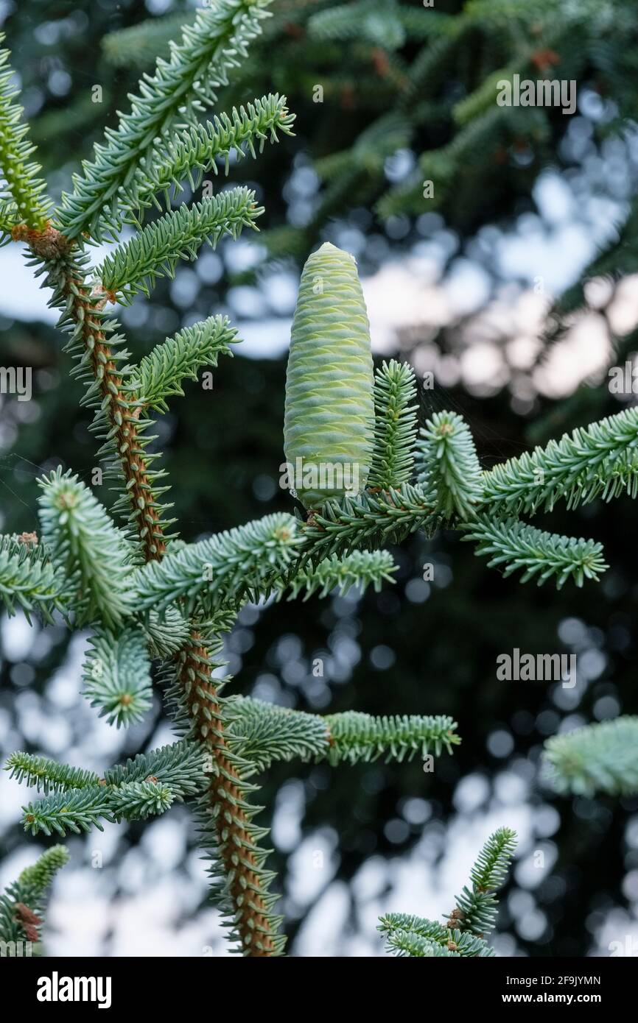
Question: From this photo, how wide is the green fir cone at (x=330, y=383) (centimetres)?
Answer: Around 4.0 cm, I'd say.

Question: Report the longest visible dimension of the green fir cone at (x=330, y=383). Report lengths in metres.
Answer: Approximately 0.120 m.

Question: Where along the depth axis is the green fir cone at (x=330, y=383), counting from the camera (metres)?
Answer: It's roughly 0.689 m from the lens.

